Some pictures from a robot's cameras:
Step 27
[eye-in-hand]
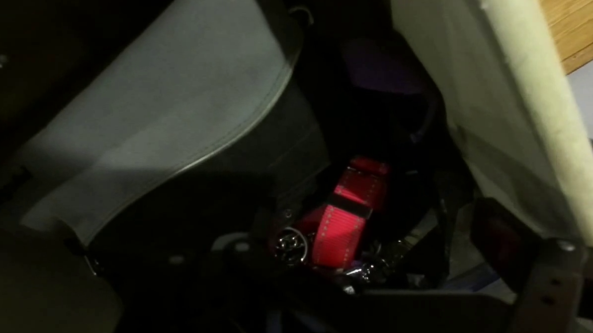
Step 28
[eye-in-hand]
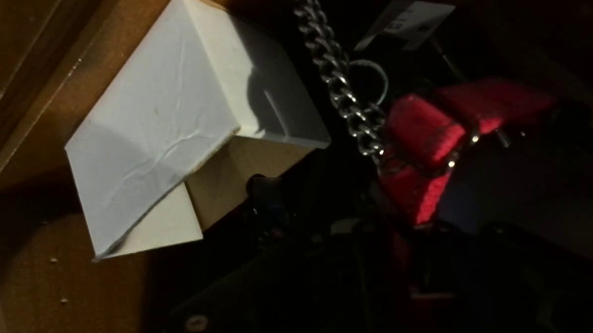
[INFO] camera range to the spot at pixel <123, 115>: 21.5 cm
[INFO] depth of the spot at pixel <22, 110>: 22.3 cm
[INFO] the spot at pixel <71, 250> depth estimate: 29.2 cm
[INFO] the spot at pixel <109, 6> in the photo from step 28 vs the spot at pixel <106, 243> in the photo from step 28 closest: the spot at pixel <109, 6> in the photo from step 28
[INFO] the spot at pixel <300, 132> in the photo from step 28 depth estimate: 20.0 cm
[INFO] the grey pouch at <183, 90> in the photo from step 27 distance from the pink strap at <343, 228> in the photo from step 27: 12.4 cm
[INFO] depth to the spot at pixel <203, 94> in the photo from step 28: 17.4 cm
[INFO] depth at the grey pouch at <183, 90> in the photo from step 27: 16.3 cm
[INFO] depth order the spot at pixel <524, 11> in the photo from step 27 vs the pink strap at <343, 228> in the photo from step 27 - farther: the pink strap at <343, 228> in the photo from step 27
